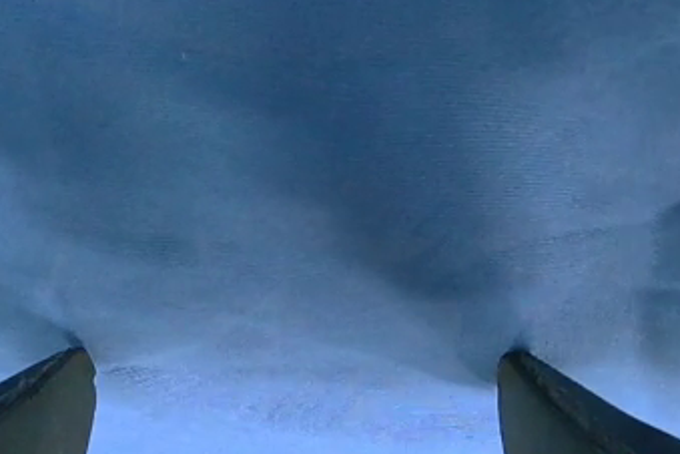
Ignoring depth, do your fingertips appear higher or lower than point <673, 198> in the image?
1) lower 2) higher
1
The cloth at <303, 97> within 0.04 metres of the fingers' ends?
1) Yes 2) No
2
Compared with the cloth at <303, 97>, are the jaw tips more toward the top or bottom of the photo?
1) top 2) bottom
2
